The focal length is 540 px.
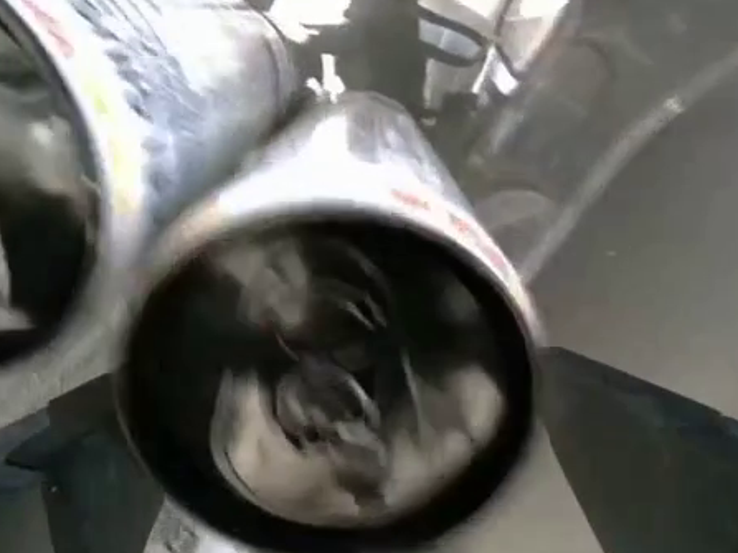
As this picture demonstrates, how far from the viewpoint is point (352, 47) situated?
196 mm

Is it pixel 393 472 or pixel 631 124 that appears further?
pixel 631 124

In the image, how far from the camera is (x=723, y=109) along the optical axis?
0.691 feet

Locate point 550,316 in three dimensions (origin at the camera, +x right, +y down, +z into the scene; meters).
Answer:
(0.079, 0.018, 0.244)

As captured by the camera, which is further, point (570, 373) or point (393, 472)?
point (570, 373)

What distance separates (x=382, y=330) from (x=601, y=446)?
4.4 cm

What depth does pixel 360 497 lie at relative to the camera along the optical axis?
0.247 feet

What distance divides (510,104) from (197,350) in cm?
17.5

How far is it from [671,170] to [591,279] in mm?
52

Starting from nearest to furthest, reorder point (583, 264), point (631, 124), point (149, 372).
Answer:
point (149, 372) → point (631, 124) → point (583, 264)

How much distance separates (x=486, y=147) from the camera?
0.214 metres

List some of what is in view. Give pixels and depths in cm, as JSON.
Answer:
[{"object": "silver can", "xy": [329, 322], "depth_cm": 7.1}]

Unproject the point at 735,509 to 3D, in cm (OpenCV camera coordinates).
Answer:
(4.3, 2.7, 6.6)

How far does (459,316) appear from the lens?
0.242 ft

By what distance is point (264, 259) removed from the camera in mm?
68

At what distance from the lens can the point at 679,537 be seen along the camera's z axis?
0.245 ft

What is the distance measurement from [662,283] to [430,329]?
0.664 ft

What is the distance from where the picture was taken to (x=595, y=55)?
0.202 meters
